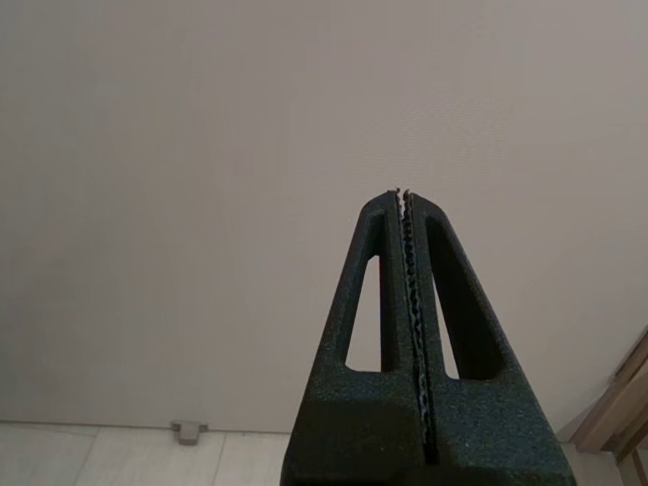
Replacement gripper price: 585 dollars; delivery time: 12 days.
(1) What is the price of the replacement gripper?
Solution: The replacement gripper costs 585 dollars.
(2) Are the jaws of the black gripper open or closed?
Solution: The black gripper's jaws are closed together.
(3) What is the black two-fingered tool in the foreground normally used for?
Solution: Gripping and picking up objects.
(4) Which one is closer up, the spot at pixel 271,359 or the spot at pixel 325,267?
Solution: the spot at pixel 325,267
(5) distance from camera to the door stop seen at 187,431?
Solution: 84.9 cm
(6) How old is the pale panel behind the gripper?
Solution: Can't tell from the photo.
